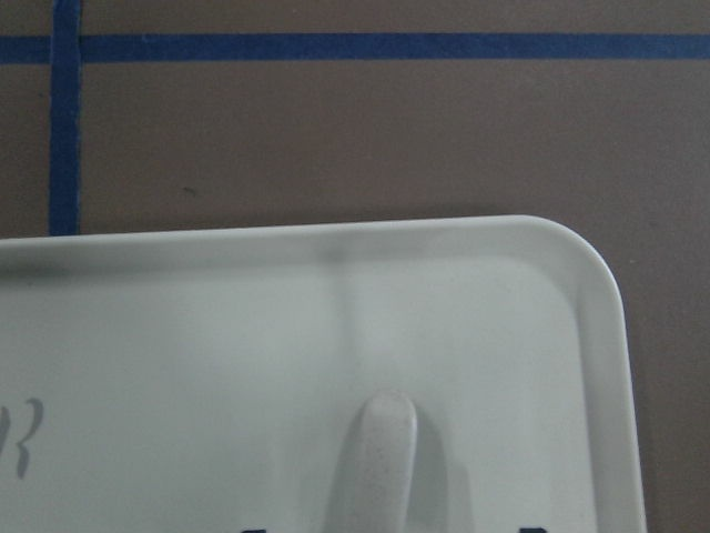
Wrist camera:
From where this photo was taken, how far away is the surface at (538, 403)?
Maybe 173 mm.

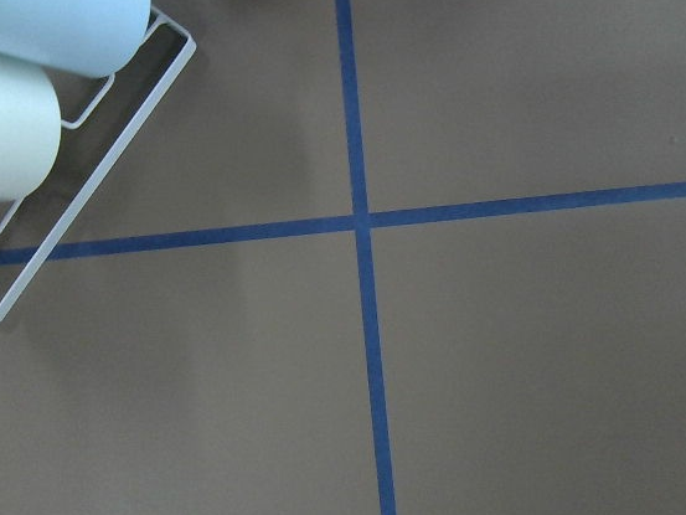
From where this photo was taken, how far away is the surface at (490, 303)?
Maybe 379 mm.

